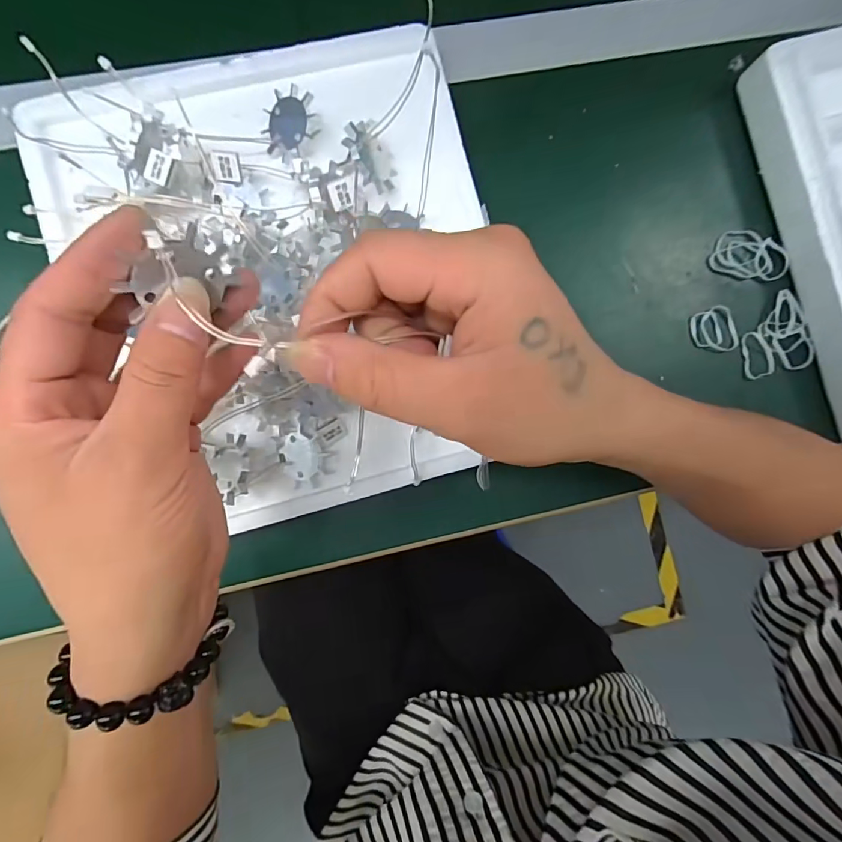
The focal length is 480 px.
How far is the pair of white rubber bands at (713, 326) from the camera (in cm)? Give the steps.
Edges: (688, 330), (737, 330)
Real size: about 3.4 cm
Apparent size = 737 - 688 = 49 px
Depth = focal length * real size / apparent size = 480 * 3.4 / 49 = 33.3 cm
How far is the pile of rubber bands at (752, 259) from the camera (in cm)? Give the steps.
Edges: (713, 245), (789, 268)
Real size: about 5.5 cm
Apparent size = sqrt((789 - 713)^2 + (268 - 245)^2) = 79 px
Depth = focal length * real size / apparent size = 480 * 5.5 / 79 = 33.4 cm
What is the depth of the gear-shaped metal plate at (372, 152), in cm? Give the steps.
Edges: (351, 121), (388, 192)
Real size: about 4.8 cm
Apparent size = sqrt((388 - 351)^2 + (192 - 121)^2) = 80 px
Depth = focal length * real size / apparent size = 480 * 4.8 / 80 = 28.8 cm
